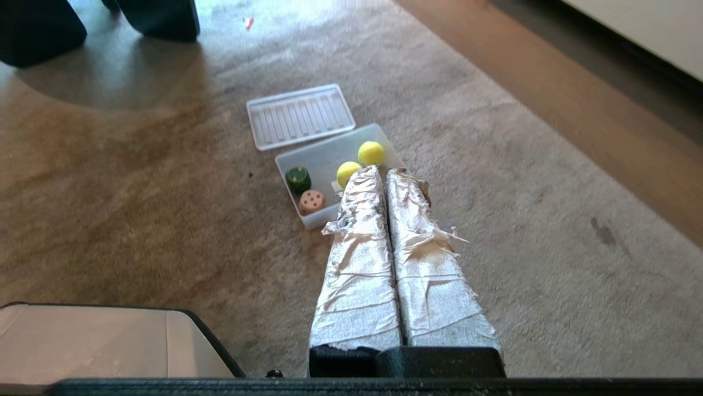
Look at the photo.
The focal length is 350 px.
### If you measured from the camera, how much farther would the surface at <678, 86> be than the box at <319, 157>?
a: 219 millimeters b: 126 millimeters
a

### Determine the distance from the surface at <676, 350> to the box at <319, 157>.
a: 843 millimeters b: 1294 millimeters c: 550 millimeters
a

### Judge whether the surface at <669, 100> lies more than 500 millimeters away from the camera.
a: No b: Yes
b

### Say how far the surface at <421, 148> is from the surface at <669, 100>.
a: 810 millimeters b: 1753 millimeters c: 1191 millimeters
a

